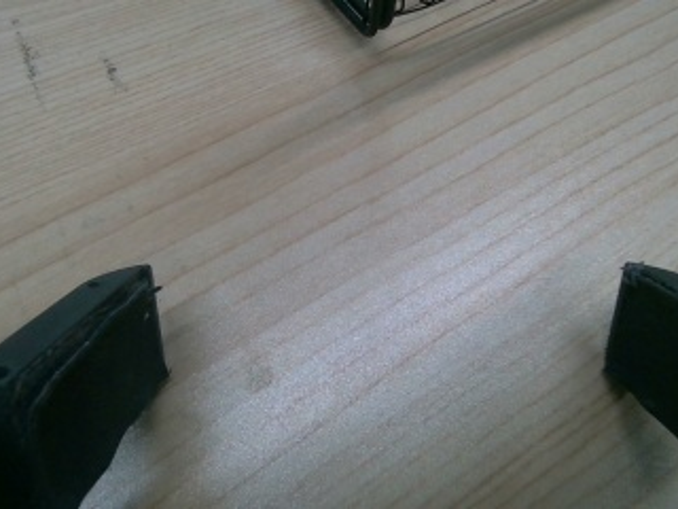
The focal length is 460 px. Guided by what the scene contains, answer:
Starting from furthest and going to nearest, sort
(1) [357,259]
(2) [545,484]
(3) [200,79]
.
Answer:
(3) [200,79], (1) [357,259], (2) [545,484]

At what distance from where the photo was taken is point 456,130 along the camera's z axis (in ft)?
0.414

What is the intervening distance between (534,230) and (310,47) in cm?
8.5

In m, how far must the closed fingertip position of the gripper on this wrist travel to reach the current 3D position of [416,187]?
0.027

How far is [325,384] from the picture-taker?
96 millimetres

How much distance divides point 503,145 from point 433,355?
6.2 cm

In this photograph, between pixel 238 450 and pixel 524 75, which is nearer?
pixel 238 450

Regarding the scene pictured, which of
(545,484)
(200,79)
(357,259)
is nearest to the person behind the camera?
(545,484)

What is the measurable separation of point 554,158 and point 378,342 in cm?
7.0

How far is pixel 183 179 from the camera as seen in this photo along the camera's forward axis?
0.118 m

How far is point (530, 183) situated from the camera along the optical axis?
11.8 centimetres

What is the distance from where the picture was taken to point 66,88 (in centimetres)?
13.2

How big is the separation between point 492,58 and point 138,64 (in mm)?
106

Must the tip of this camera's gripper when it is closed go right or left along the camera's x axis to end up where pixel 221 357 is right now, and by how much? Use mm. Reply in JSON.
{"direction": "left", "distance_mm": 34}

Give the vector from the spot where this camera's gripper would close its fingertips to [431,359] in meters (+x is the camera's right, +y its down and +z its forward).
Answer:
(0.011, 0.015, -0.015)

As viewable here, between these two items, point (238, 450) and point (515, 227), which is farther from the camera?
point (515, 227)

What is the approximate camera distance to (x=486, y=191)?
117 millimetres

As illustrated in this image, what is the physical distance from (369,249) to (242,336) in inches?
1.40

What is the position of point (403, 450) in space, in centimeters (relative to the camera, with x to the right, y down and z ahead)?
(1.3, 3.9, 9.0)

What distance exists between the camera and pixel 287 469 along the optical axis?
0.290ft

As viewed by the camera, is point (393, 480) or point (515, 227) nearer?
point (393, 480)

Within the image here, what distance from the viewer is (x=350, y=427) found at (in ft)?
0.302

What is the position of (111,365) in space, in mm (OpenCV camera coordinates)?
(-35, 17, 69)

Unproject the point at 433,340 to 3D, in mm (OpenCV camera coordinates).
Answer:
(20, 19, 100)

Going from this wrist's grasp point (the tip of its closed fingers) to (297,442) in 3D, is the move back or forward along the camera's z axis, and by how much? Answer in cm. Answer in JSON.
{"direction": "back", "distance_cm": 2.3}

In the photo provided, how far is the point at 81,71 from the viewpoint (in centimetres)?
13.5
